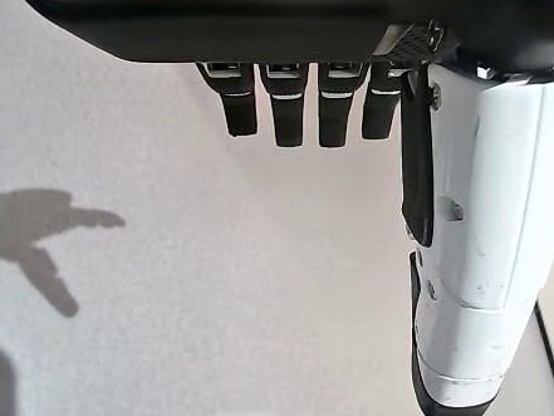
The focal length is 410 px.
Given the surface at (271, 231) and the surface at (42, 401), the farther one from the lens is the surface at (271, 231).
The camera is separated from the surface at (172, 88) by 68.9 cm.
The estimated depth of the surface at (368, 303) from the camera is 91.5 cm.
